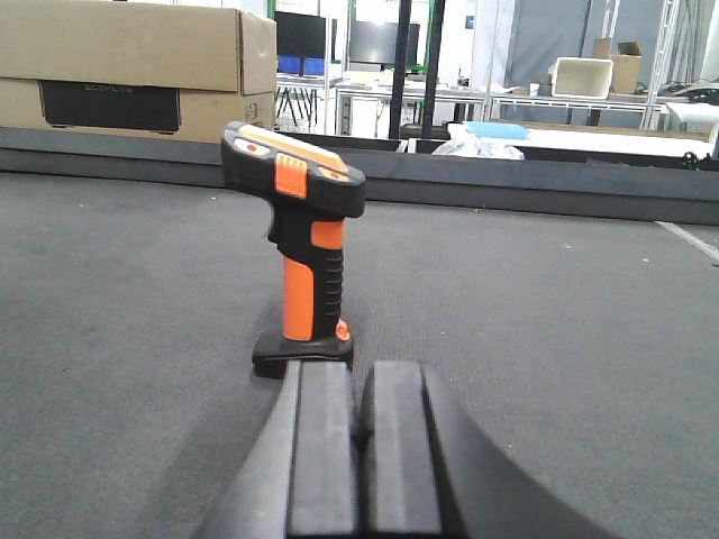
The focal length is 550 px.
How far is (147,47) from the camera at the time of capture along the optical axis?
930 millimetres

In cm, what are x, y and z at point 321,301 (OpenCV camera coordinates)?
(-2.9, 3.5, 40.7)

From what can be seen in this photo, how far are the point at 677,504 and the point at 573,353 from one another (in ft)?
0.57

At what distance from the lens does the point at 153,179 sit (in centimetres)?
97.9

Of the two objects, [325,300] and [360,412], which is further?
[325,300]

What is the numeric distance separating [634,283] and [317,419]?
636mm

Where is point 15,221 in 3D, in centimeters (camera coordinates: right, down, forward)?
(-45.7, -4.2, 74.1)

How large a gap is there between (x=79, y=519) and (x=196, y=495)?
58 millimetres

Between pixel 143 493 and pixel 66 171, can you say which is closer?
pixel 143 493

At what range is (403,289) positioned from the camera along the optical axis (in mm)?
599

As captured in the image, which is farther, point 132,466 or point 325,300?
point 325,300

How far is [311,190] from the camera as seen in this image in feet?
1.18

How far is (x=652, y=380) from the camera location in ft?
1.47

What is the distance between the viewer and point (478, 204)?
92.9cm

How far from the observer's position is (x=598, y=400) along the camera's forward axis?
41.7 cm

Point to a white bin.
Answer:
[583,76]

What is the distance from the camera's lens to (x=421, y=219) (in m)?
0.85

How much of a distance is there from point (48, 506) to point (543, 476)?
0.908ft
